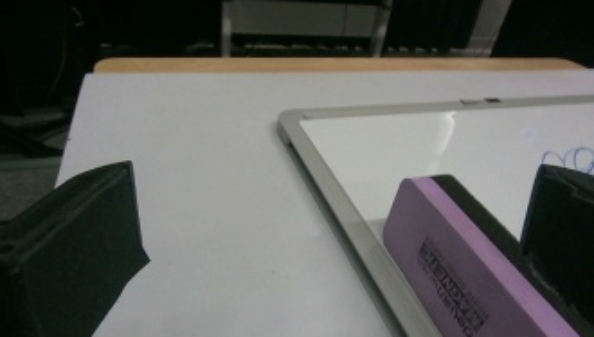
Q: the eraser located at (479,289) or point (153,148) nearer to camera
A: eraser located at (479,289)
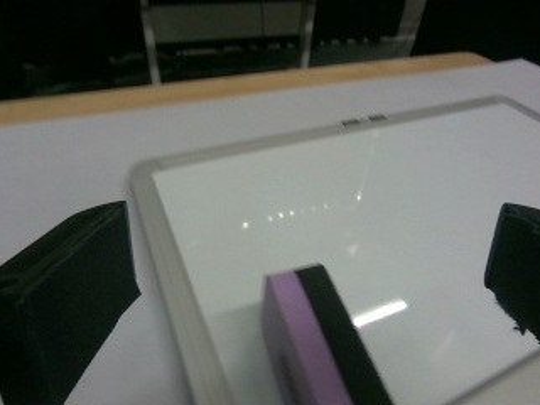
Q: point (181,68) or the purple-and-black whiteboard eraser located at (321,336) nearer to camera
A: purple-and-black whiteboard eraser located at (321,336)
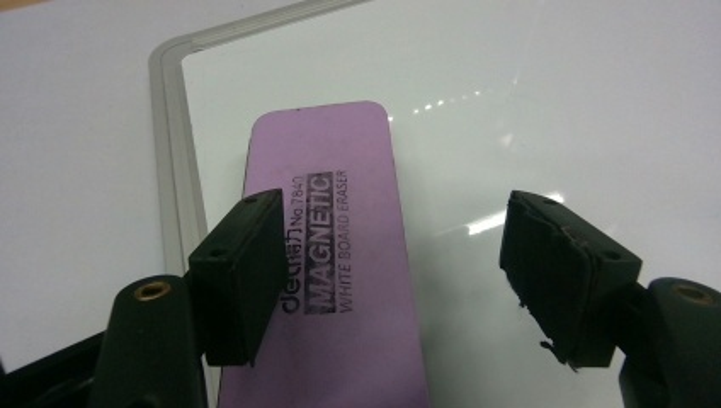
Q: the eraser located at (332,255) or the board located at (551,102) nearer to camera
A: eraser
